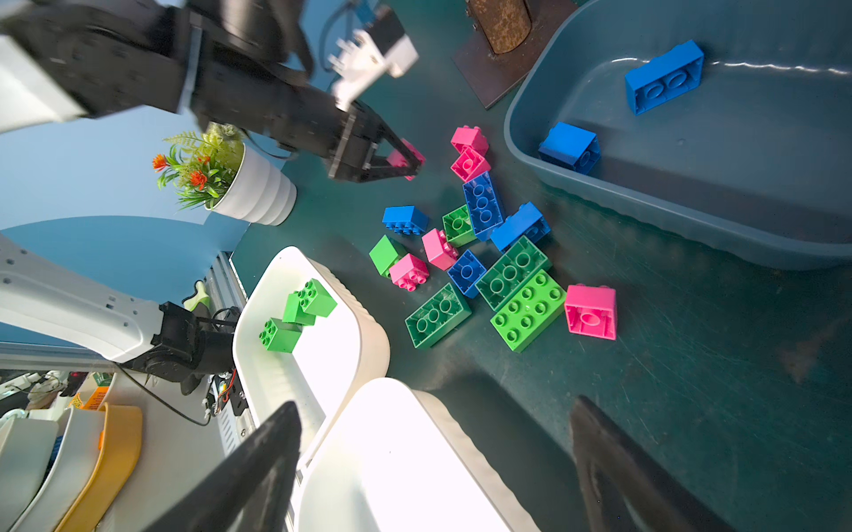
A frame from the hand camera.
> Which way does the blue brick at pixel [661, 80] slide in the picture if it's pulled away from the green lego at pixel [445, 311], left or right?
Right
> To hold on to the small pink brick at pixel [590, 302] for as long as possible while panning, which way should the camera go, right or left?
Right
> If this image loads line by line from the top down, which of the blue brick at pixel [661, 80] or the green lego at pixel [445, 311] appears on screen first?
The blue brick
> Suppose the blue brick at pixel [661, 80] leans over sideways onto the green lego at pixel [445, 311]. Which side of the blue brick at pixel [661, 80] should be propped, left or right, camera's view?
Left
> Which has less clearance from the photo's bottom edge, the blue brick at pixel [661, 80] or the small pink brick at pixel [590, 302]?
The small pink brick
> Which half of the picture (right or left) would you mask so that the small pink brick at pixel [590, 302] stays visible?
Left
